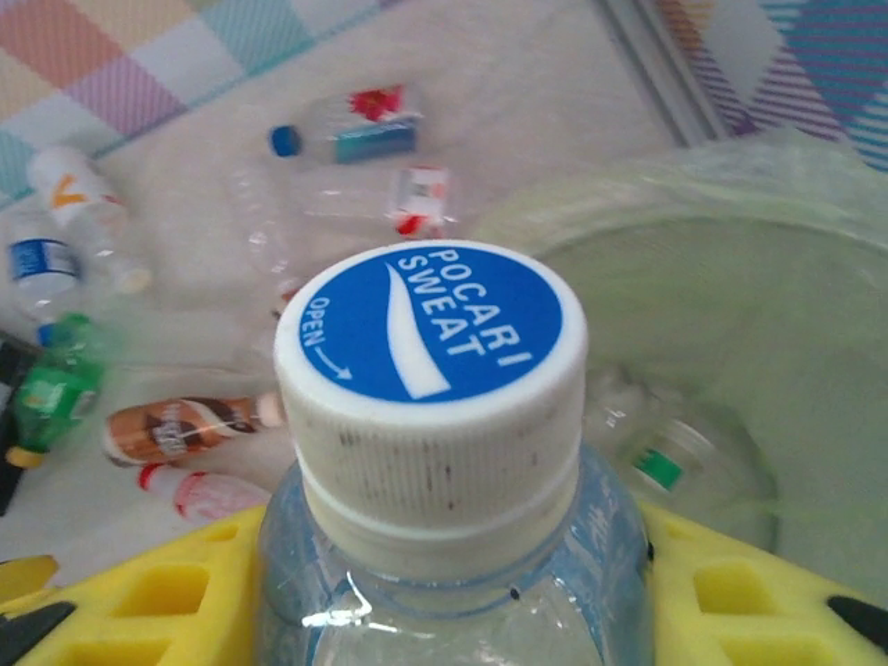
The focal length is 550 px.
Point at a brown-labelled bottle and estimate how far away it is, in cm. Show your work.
Pixel: (174, 429)
Endpoints: (187, 397), (198, 452)
Span in the image = sqrt((198 - 187)^2 + (452 - 397)^2) = 56 px
Physical span ≈ 5.2 cm
Distance = focal length * physical span / span in the image = 550 * 5.2 / 56 = 51.1 cm
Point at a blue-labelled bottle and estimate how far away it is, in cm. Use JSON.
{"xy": [446, 526], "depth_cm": 5.5}
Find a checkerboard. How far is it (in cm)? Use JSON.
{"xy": [97, 72], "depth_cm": 57.9}
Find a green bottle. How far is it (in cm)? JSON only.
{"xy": [60, 389], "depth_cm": 53.7}
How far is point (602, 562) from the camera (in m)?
0.064
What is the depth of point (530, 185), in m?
0.518
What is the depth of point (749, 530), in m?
0.413
